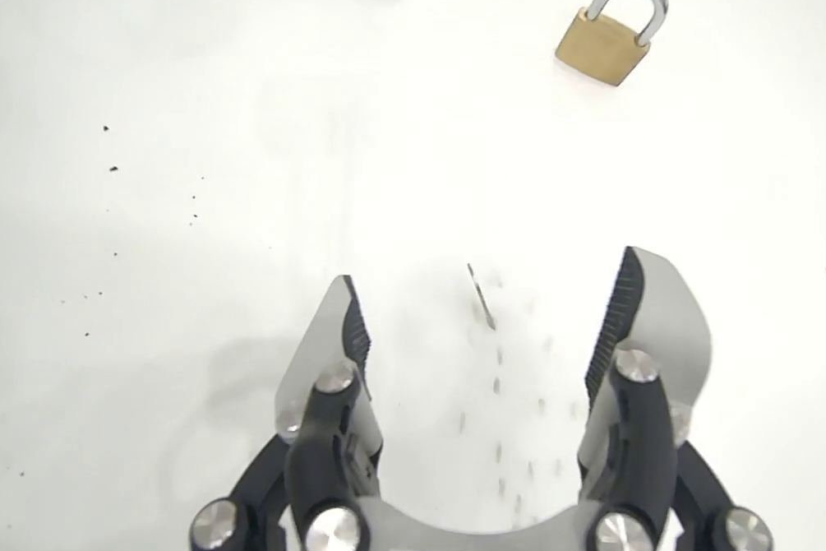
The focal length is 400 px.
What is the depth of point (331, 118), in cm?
19.7
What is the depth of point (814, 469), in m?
0.215
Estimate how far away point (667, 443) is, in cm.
7.2
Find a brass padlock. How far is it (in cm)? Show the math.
Location: (600, 47)
Edge pixels: (585, 7), (649, 44)
Size in pixels = sqrt((649 - 585)**2 + (44 - 7)**2) = 74 px
Real size ~ 4.0 cm
Distance = focal length * real size / size in pixels = 400 * 4.0 / 74 = 21.6 cm
